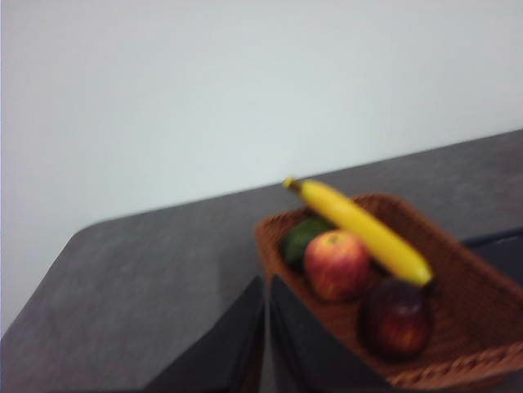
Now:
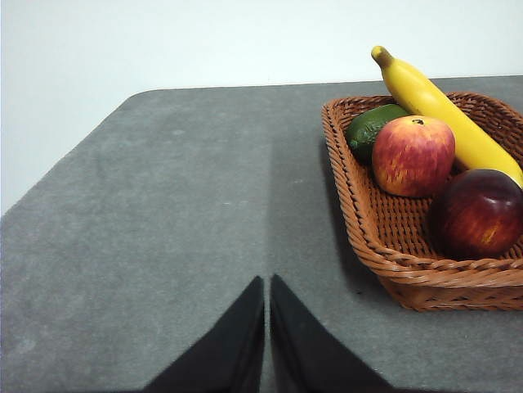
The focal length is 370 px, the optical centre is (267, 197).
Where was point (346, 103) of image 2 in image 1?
[274, 221]
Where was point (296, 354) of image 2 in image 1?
on the gripper
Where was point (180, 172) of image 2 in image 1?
[134, 314]
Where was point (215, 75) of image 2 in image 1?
[155, 199]
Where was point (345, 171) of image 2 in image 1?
hidden
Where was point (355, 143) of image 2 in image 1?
[290, 257]
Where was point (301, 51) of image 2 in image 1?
[230, 166]
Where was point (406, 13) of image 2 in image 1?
[311, 123]
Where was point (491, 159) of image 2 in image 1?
[399, 257]
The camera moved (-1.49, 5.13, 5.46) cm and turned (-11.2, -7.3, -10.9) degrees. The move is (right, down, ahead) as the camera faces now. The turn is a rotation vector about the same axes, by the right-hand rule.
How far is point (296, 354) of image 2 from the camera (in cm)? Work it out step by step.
Match in image 1: it moves with the camera, so can't triangulate
Depth ~ 7.7 cm
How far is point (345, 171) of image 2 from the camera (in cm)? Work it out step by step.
Match in image 1: hidden, so can't triangulate
Depth ~ 29.8 cm
